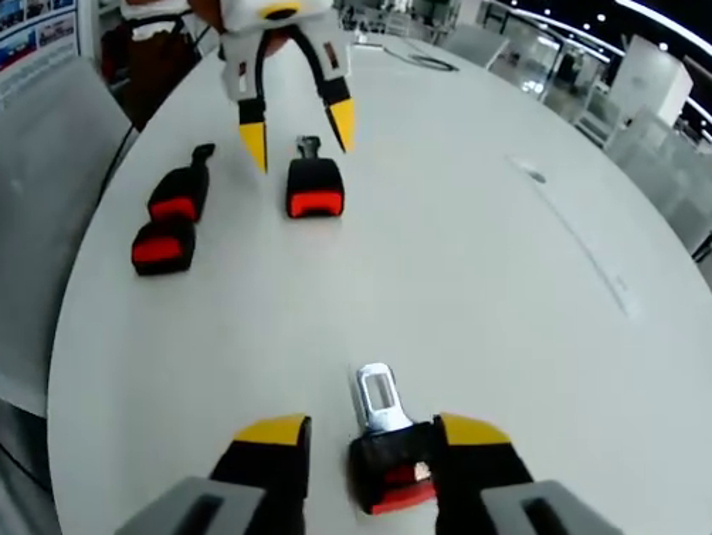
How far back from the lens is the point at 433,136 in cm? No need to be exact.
41

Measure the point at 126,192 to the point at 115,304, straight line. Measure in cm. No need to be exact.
16

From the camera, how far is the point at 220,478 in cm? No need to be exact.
6

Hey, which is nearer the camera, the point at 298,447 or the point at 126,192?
point at 298,447

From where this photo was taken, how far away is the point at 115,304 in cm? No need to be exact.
18

